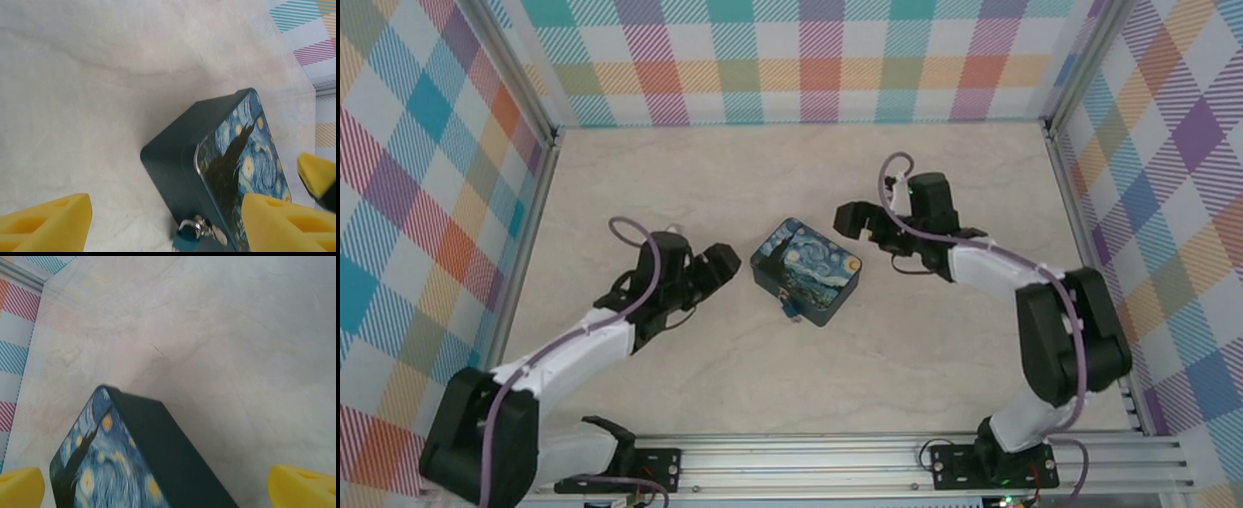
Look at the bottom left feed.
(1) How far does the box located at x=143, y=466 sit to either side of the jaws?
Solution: The lateral move that lines the hand up with the box located at x=143, y=466 is 0.7 centimetres left.
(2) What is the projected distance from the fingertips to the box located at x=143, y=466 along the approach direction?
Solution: Measured along the approach axis, the fingertips are short of the box located at x=143, y=466 by 4.4 centimetres.
